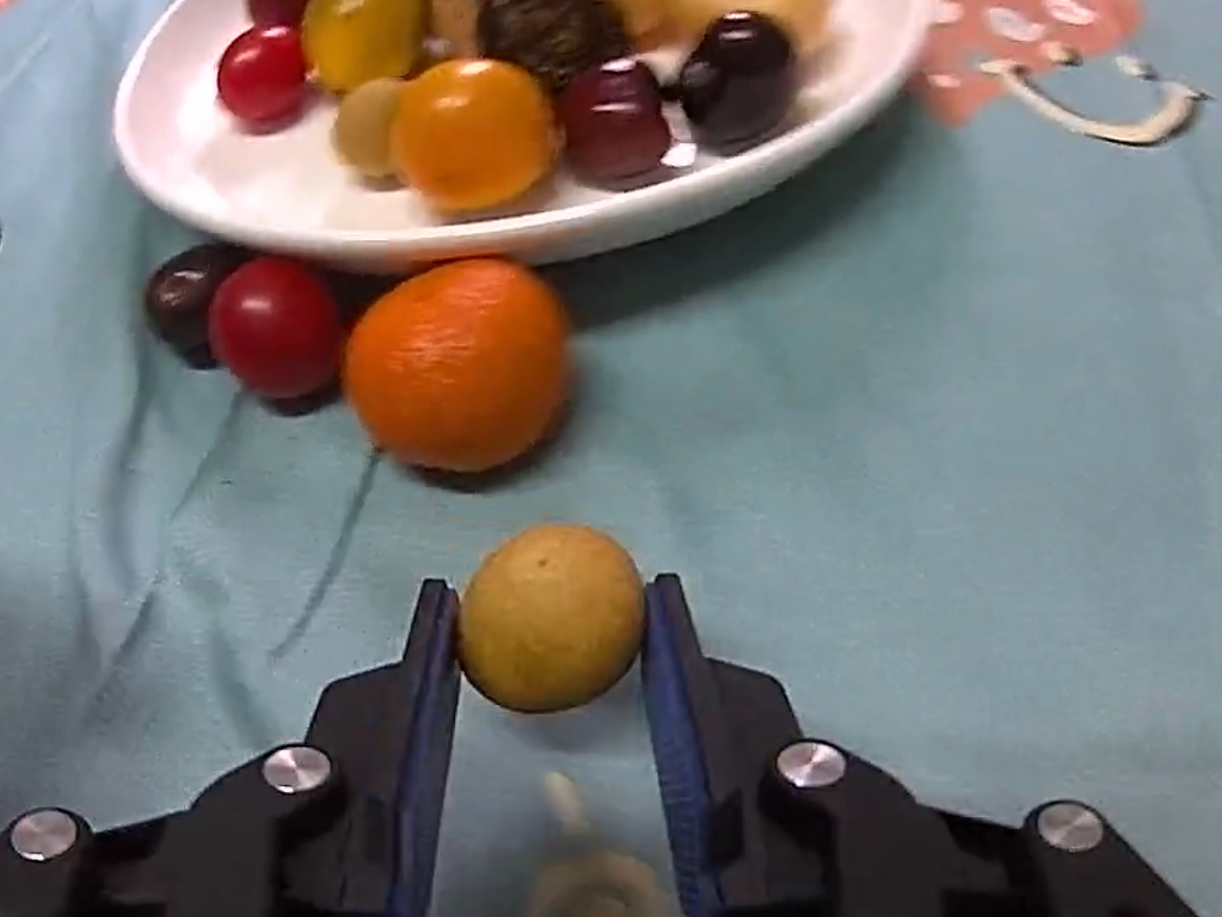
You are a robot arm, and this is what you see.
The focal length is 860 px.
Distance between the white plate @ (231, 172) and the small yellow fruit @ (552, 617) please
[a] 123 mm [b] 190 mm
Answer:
b
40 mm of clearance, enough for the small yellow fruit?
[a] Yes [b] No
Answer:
a
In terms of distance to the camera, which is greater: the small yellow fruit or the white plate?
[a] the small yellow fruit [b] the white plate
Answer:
b
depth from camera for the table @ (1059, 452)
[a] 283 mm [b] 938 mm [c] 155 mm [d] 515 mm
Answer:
c
